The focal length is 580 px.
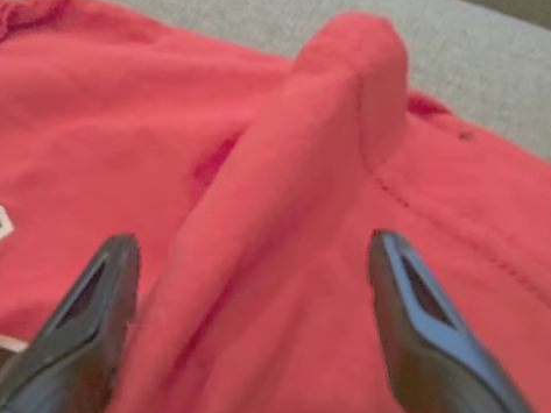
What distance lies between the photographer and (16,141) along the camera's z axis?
17.6cm

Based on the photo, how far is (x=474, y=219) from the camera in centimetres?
16.7

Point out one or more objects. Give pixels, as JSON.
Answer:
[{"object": "garment", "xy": [311, 293]}]

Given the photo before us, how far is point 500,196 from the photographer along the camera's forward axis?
0.578ft

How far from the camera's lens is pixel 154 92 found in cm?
18.9

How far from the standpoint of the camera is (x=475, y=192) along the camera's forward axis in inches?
6.92

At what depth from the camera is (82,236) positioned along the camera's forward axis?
15.7 centimetres

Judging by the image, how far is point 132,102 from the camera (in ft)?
0.616
